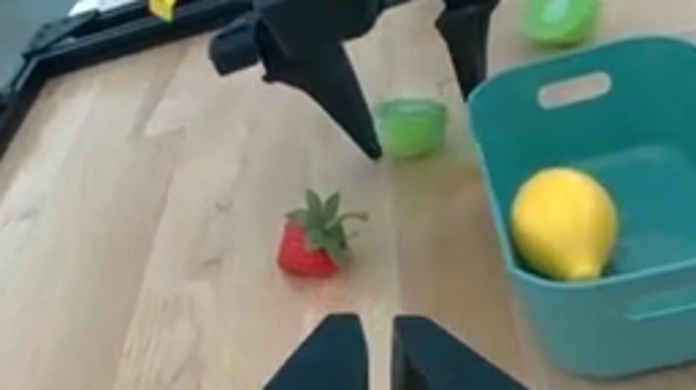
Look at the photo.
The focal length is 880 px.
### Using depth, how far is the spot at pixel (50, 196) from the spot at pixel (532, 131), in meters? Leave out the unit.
0.328

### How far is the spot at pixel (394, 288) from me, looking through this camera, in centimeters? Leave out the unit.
40.5

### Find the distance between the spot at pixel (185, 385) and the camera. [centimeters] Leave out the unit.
39.3

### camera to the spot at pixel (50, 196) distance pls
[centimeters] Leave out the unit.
57.8

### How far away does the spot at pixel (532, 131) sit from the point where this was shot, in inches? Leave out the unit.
16.5

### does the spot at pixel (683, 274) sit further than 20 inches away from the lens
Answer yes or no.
no

